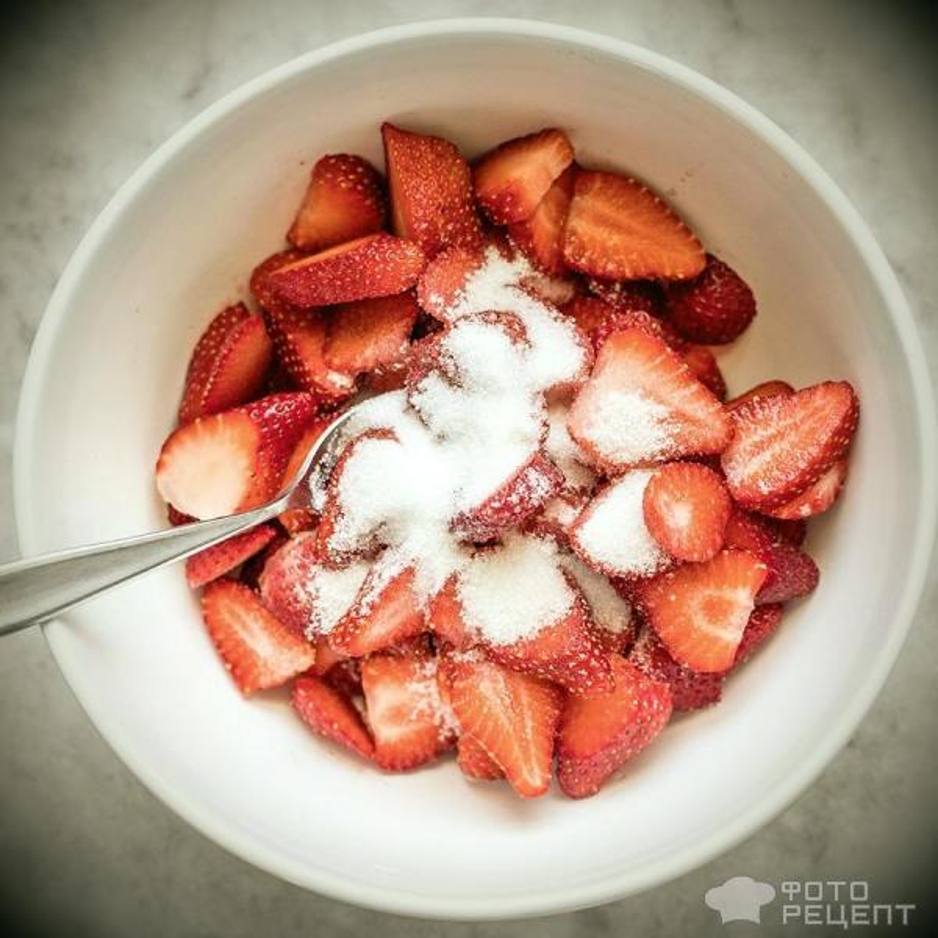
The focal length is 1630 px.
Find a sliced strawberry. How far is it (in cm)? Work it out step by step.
Position in the image: (232, 455)
Opposite edges: (163, 497), (316, 405)
Span in pixels = √((316 - 163)² + (497 - 405)²) = 179 px
Actual span ≈ 4.0 cm
Distance from the camera = focal length · actual span / span in pixels = 1630 · 4.0 / 179 = 36.4 cm
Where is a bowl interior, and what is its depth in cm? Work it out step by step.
Position in the image: (211, 266)
Opposite edges: (405, 35), (505, 910)
Span in pixels = √((505 - 405)² + (910 - 35)²) = 881 px
Actual span ≈ 19.3 cm
Distance from the camera = focal length · actual span / span in pixels = 1630 · 19.3 / 881 = 35.7 cm
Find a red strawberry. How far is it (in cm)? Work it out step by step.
Position in the image: (644, 407)
Opposite edges: (580, 390), (730, 429)
Span in pixels = √((730 - 580)² + (429 - 390)²) = 155 px
Actual span ≈ 3.4 cm
Distance from the camera = focal length · actual span / span in pixels = 1630 · 3.4 / 155 = 35.8 cm
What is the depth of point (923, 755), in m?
0.414
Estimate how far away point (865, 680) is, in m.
0.340
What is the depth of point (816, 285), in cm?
36.1
